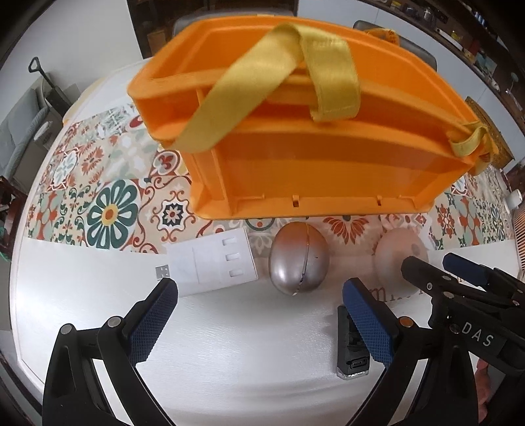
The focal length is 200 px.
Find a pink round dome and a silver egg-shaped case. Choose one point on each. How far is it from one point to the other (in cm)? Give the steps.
Pink round dome: at (400, 252), depth ≈ 15.5 cm
Silver egg-shaped case: at (298, 258), depth ≈ 15.6 cm
Difference in the image plane ≈ 10.1 cm
Depth difference = 15.6 − 15.5 = 0.1 cm
Total distance = √(difference in the image plane² + depth difference²) = √(10.1² + 0.1²) = 10.1 cm
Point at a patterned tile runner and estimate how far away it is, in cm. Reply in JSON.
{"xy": [108, 193], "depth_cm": 21.0}
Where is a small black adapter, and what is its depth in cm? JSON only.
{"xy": [353, 347], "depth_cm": 13.5}
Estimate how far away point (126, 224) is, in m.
0.194
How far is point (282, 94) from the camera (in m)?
0.071
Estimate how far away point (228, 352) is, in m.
0.151
